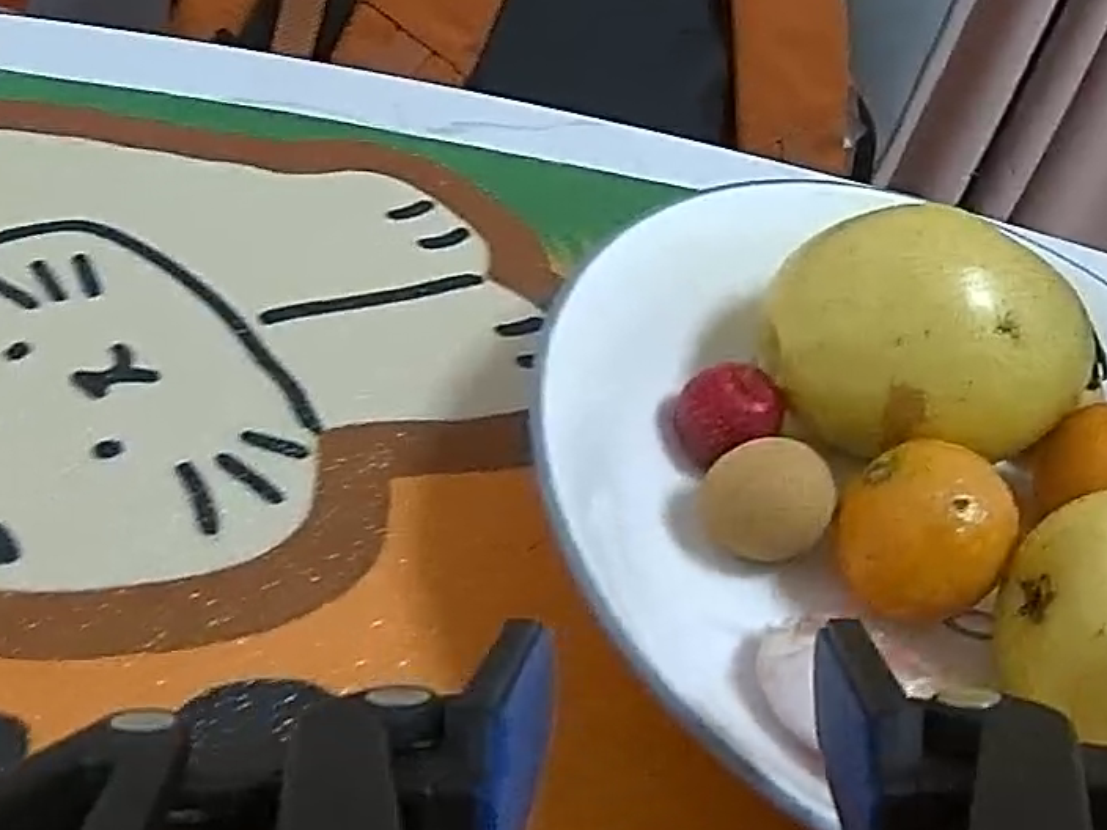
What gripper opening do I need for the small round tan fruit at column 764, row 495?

about 2.8 cm

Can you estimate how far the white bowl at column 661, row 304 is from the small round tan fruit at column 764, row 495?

about 5.3 cm

